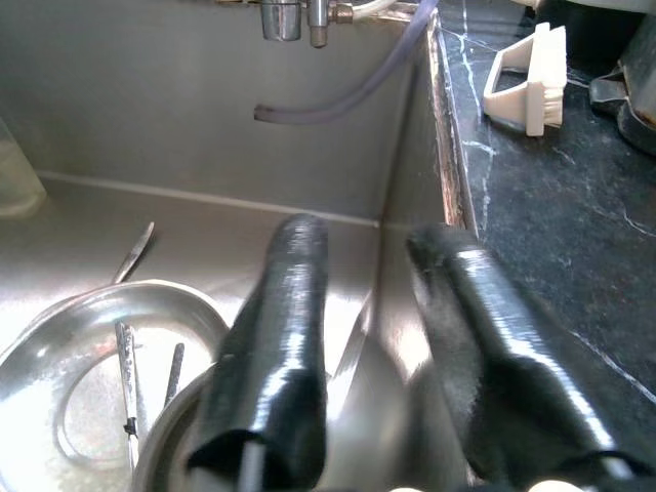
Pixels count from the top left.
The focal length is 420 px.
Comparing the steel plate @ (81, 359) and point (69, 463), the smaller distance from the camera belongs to point (69, 463).
